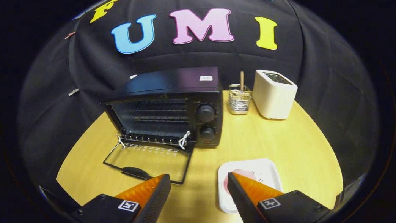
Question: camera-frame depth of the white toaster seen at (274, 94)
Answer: Around 369 mm

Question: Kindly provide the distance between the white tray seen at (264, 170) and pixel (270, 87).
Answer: Around 308 mm

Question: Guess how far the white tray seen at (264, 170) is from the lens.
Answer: Around 247 mm

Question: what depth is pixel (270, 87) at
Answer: Around 375 mm

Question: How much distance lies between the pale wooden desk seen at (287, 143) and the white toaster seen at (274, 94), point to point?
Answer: Around 193 mm

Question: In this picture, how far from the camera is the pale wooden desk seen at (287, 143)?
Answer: Around 313 mm

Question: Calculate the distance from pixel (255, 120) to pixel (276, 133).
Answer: Around 102 mm

